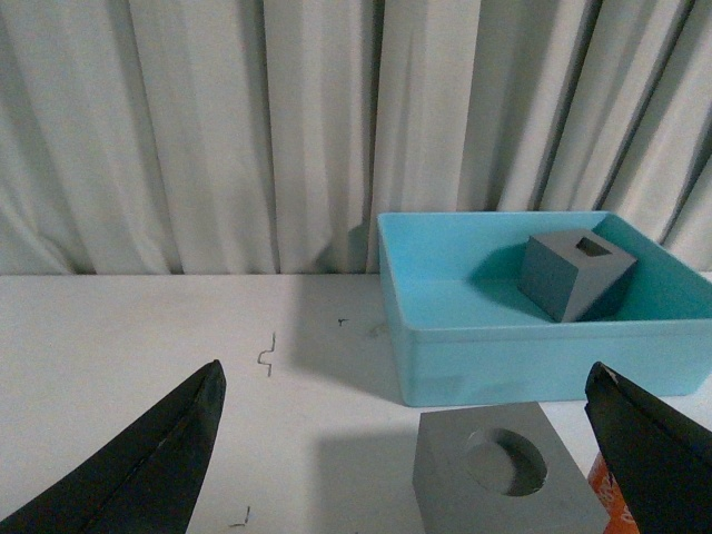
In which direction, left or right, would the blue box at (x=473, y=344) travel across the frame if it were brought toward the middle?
Left
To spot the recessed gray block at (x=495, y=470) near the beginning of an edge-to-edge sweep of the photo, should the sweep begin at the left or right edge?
Right
